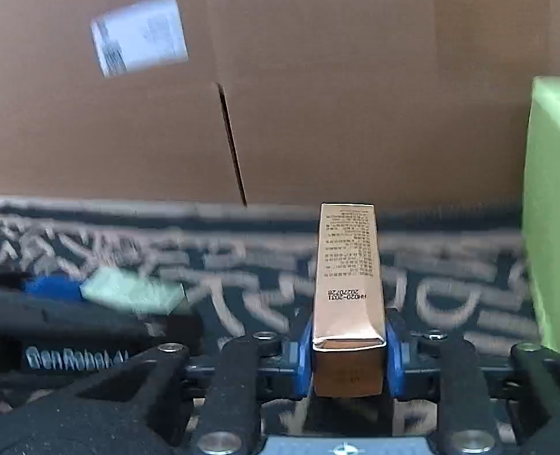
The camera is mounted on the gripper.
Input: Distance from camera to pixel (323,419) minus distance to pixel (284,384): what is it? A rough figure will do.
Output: about 6 centimetres
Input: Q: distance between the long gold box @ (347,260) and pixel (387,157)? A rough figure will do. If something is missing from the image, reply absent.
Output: about 15 centimetres
